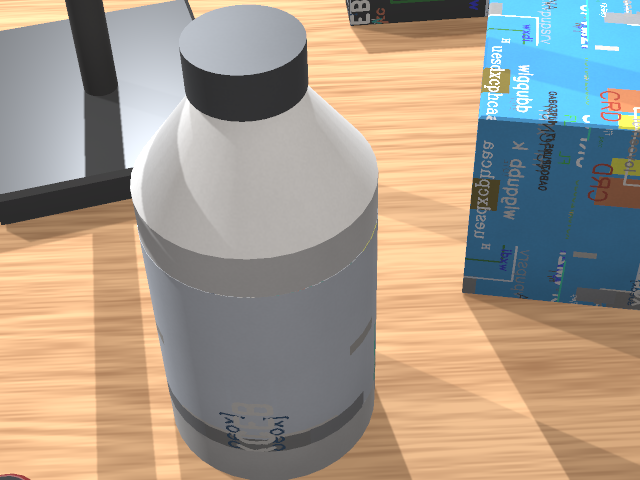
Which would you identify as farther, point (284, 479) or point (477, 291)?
point (477, 291)

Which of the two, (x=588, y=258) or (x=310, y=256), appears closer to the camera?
(x=310, y=256)

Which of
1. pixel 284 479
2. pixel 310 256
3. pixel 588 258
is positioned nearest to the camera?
pixel 310 256

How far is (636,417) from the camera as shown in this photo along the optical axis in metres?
0.335

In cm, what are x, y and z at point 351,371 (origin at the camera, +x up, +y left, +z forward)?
(-3.7, -0.9, 30.3)

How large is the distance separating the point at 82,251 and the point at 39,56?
4.38 inches

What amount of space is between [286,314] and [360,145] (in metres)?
0.048

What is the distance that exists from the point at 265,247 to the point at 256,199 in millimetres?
12

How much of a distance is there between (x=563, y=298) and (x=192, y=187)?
0.162 metres

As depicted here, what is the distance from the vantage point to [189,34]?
0.833 ft

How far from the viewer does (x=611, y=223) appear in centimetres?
34.2

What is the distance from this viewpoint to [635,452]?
0.326 metres

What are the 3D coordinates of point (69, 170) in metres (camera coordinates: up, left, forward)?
(0.026, 0.094, 0.406)

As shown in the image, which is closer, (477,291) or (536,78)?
(536,78)

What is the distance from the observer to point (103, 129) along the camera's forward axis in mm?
423

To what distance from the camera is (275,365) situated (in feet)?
0.934

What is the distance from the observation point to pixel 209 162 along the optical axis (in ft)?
0.839

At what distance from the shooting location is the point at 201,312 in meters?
0.274

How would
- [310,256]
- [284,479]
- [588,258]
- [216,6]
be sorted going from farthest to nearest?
[216,6] → [588,258] → [284,479] → [310,256]

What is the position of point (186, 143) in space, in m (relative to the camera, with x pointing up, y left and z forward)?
(0.023, 0.032, 0.259)

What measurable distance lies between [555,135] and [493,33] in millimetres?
51

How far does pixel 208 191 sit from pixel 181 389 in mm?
76

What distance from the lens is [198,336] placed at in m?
0.282
